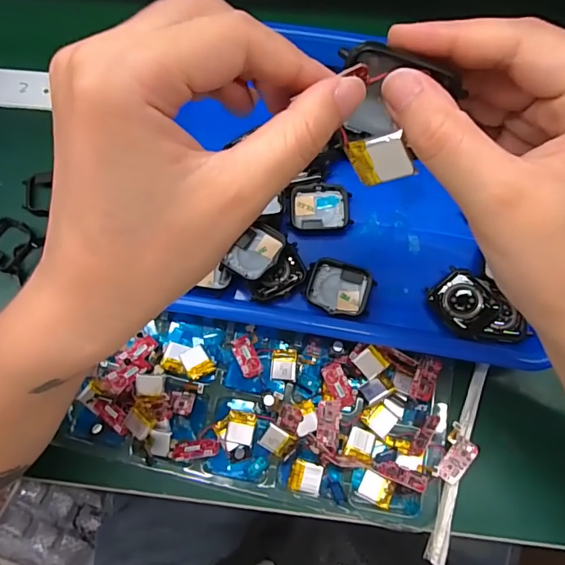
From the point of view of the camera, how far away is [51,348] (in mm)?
156

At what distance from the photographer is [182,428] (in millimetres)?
318

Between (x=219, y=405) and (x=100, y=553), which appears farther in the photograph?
(x=100, y=553)

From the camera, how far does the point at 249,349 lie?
322 millimetres

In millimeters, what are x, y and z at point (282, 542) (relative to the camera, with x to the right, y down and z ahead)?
(0, 235, 417)

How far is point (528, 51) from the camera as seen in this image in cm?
14.5

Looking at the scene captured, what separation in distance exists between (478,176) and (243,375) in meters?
0.215

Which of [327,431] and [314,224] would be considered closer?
[327,431]

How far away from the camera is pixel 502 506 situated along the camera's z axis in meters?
0.304

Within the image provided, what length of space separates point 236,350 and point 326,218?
11.6 cm

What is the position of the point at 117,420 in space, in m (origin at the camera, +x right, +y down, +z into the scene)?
(-0.111, 0.093, 0.309)

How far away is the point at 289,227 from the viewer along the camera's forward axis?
0.339m

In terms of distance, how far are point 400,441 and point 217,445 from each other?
0.393 ft

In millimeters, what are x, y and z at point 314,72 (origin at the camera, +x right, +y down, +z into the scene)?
(10, -67, 146)

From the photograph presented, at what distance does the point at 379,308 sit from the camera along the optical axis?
322 millimetres

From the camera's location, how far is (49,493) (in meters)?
0.779

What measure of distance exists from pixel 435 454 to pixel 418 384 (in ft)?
0.145

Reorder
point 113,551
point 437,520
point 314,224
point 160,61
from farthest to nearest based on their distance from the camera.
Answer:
point 113,551, point 314,224, point 437,520, point 160,61

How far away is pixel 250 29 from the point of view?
12.8cm

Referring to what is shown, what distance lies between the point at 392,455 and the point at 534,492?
0.096 metres

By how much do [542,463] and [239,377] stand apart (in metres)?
0.207

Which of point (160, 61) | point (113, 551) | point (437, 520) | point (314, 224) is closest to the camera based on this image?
point (160, 61)

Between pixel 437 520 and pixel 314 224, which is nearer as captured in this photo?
pixel 437 520
